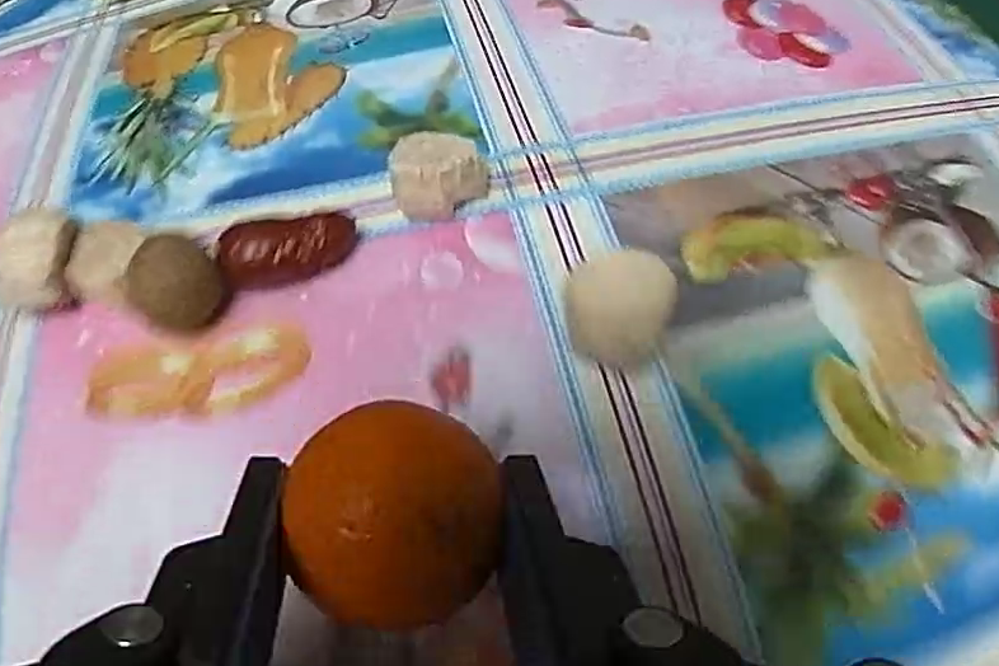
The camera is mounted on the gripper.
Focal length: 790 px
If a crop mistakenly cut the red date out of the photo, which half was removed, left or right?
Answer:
Left
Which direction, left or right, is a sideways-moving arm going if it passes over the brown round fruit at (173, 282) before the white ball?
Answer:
Right
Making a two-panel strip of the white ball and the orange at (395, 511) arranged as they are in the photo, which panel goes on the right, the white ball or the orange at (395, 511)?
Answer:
The white ball
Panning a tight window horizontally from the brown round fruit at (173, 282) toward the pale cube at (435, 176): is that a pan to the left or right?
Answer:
Right
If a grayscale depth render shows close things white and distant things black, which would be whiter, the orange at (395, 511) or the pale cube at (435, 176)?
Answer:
The orange
